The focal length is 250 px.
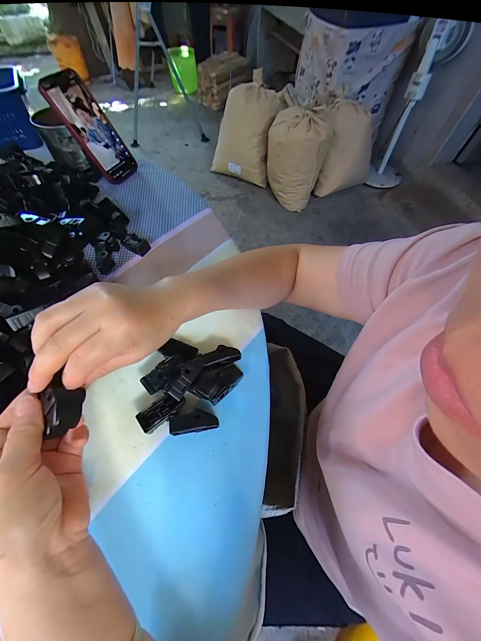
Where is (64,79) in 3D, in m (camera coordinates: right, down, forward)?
(-0.286, -0.391, 0.405)

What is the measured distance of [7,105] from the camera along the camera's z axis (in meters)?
0.482

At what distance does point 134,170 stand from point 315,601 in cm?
84.1

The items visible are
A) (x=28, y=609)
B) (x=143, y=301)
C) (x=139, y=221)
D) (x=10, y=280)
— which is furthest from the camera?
(x=139, y=221)

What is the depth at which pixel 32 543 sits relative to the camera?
0.452 ft

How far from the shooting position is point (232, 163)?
1.751 m

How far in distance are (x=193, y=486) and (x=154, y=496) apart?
0.118 feet

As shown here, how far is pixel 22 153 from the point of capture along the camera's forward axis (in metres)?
0.468

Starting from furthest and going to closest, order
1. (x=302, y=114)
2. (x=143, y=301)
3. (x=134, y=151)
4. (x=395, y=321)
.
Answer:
(x=134, y=151) → (x=302, y=114) → (x=395, y=321) → (x=143, y=301)

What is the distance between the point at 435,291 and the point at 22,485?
1.065ft

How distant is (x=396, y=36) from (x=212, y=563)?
8.313 feet

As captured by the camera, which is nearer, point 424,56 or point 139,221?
point 139,221

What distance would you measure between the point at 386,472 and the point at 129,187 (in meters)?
0.590

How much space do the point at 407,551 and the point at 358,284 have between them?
221mm

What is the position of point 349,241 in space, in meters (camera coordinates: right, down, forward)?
(0.745, -0.545, 1.725)

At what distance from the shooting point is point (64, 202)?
404mm

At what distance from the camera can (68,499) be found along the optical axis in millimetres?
170

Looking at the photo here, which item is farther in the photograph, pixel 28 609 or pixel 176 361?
pixel 176 361

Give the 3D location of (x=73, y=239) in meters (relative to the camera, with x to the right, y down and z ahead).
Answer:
(-0.259, -0.125, 0.386)

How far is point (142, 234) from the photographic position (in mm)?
414

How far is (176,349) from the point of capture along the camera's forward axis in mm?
286

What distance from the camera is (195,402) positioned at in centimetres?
28.0

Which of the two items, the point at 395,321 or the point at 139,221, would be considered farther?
the point at 139,221
